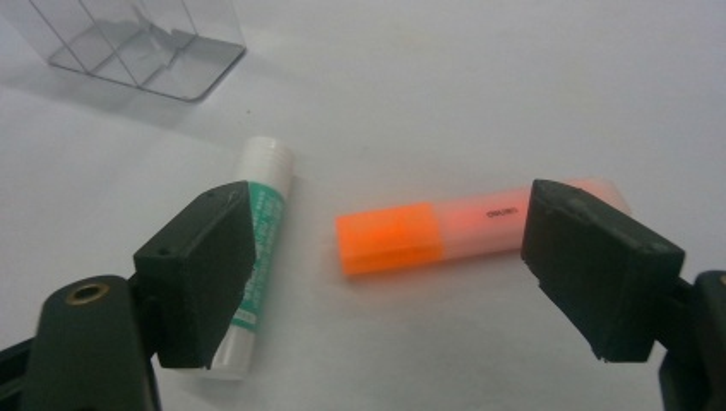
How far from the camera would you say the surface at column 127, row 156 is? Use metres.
About 0.198 m.

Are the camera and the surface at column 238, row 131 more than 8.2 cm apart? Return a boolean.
True

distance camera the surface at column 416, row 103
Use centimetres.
About 21.0 cm.

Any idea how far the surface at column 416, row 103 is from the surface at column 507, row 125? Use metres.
About 0.051 m.

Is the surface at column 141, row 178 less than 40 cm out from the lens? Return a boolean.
True

